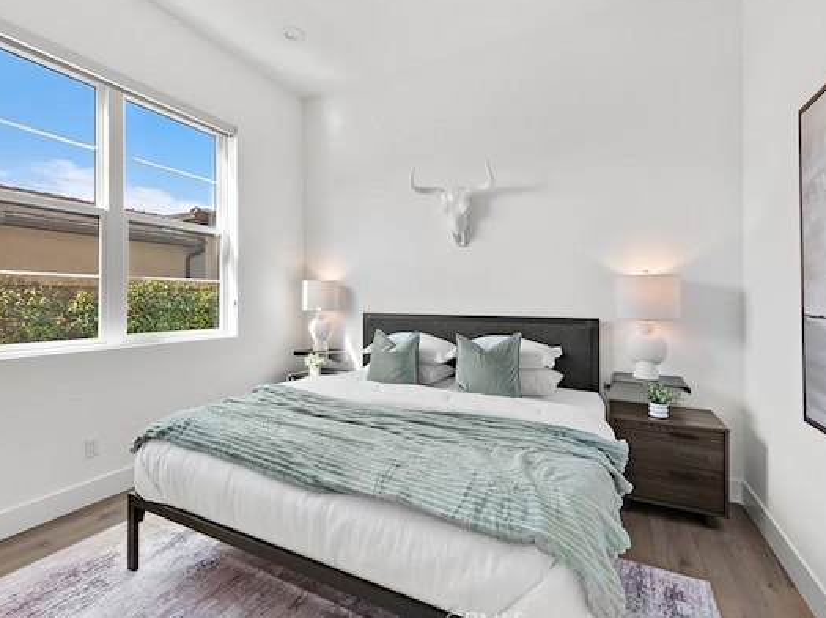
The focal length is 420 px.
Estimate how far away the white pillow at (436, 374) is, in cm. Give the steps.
Edge pixels: (417, 374), (453, 374)
True span ~ 26.1 cm
Span in the image = 453 - 417 = 36 px
Distance from the camera = focal length * true span / span in the image = 420 * 26.1 / 36 = 304.5 cm
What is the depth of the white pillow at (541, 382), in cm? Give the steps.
Edge pixels: (519, 377), (563, 377)
True span ~ 28.4 cm
Span in the image = 563 - 519 = 44 px
Distance from the camera = focal length * true span / span in the image = 420 * 28.4 / 44 = 271.1 cm
